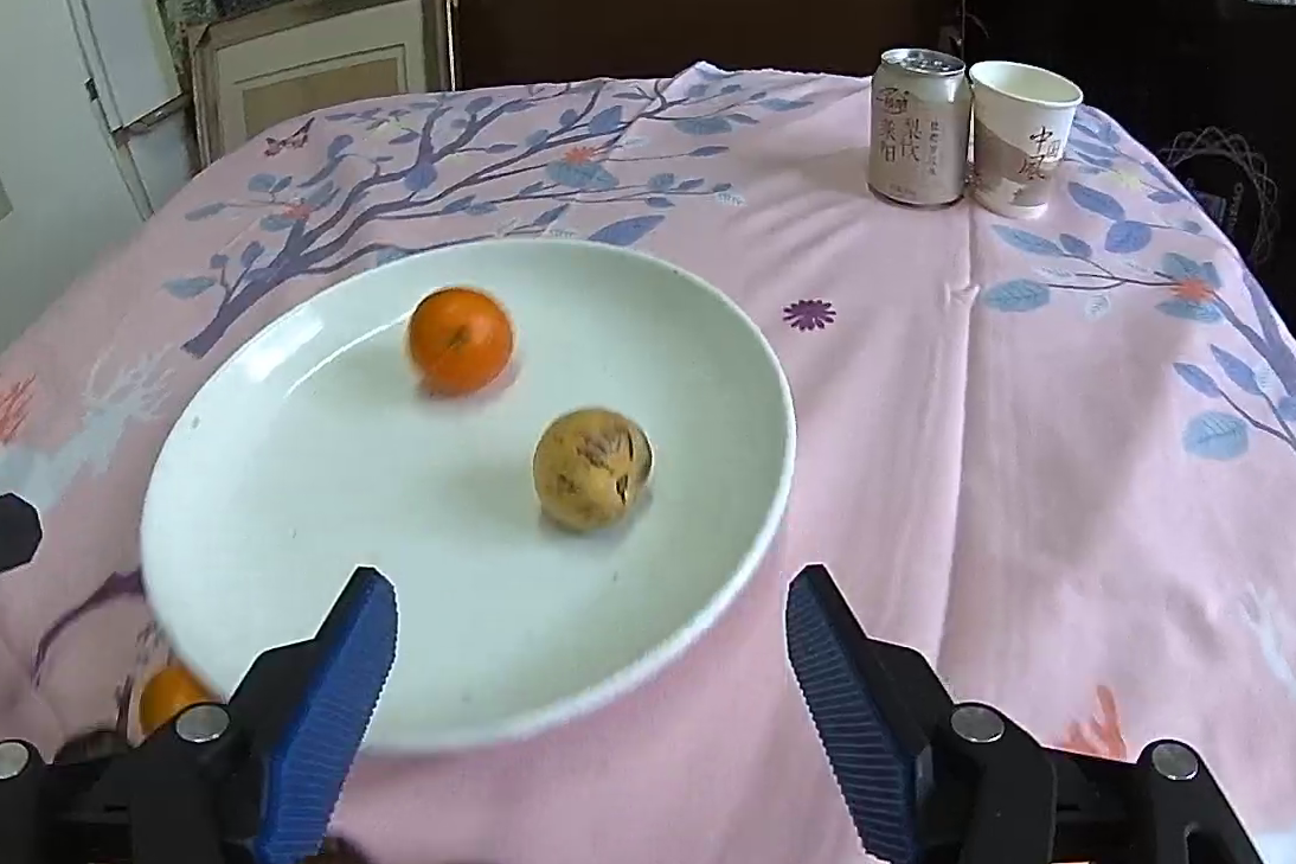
How wide do my fingers need to spread to hold the orange at (x=461, y=331)?
[a] 0.045 m [b] 0.082 m
a
Which of the drink can at (x=922, y=101) and the orange at (x=461, y=331) is the camera farther from?
[a] the orange [b] the drink can
b
